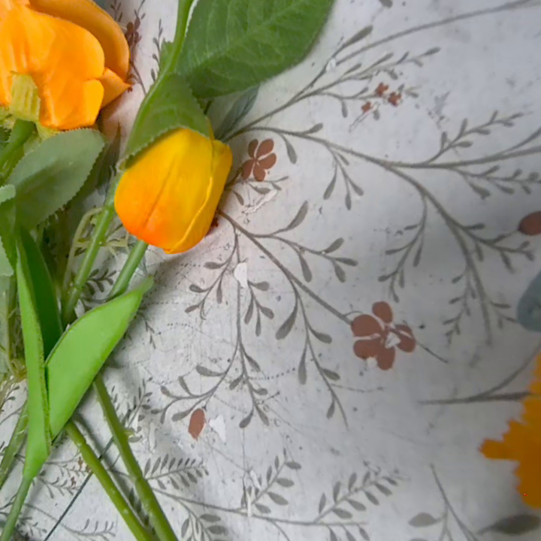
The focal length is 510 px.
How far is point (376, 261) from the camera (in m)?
0.155
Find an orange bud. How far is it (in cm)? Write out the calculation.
Location: (173, 182)
Endpoints: (126, 169), (216, 206)
Size in pixels = √((216 − 126)² + (206 − 169)²) = 97 px
Physical size ≈ 3.2 cm
Distance from the camera = focal length × physical size / size in pixels = 510 × 3.2 / 97 = 16.8 cm
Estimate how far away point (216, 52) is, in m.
0.175
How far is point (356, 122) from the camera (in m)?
0.163
